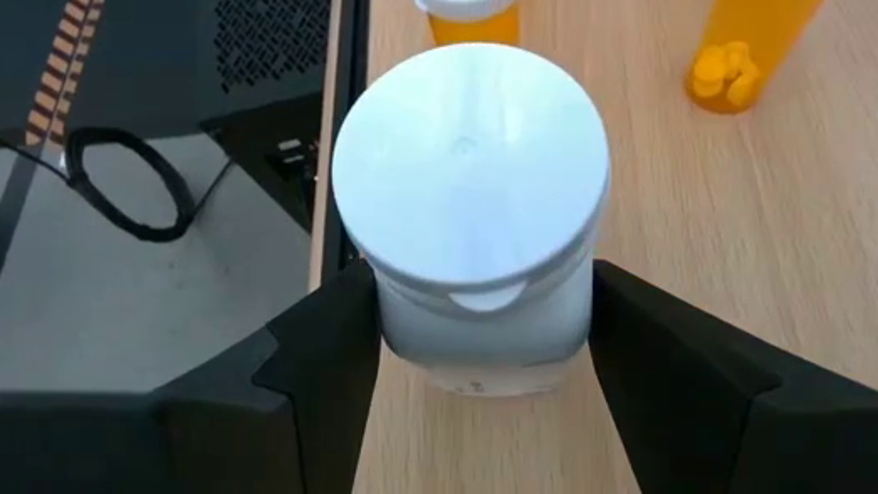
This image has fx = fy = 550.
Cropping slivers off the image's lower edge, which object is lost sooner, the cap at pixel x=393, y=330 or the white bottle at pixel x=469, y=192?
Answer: the cap
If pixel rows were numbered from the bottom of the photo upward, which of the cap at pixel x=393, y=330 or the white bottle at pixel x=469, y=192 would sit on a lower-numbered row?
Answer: the cap
